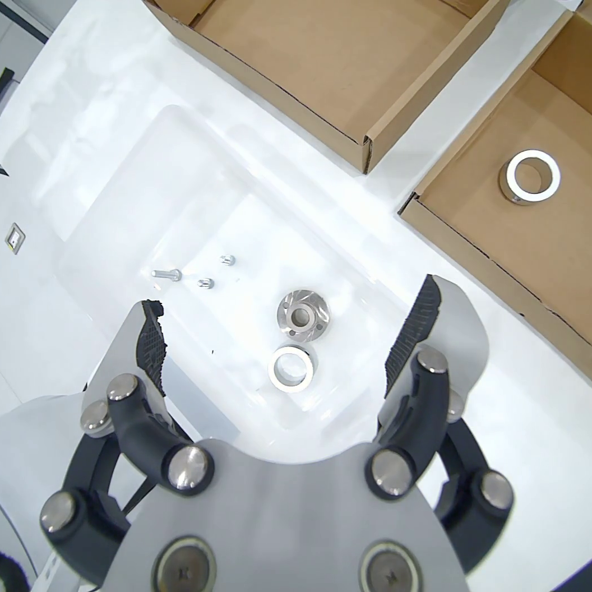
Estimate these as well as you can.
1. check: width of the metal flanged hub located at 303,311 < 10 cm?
yep
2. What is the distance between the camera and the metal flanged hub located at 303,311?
28.2 cm or so.
